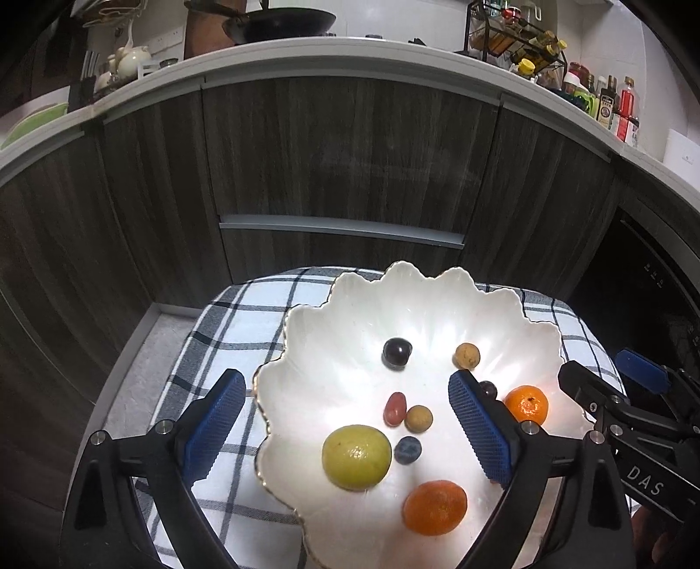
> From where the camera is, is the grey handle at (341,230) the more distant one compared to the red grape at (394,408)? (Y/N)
Y
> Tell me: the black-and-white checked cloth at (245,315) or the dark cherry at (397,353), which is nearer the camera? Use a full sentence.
Comparing how far the black-and-white checked cloth at (245,315) and the dark cherry at (397,353) are from the camera, the nearer is the dark cherry.
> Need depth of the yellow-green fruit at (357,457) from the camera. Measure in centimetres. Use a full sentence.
The z-distance from the camera to the yellow-green fruit at (357,457) is 14.7 centimetres.
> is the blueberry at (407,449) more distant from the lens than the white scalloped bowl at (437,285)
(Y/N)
N
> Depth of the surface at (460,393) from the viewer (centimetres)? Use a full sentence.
From the lens, the surface at (460,393) is about 9.9 centimetres away.
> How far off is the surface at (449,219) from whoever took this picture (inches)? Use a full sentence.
Seen from the camera, the surface at (449,219) lies at a depth of 21.4 inches.
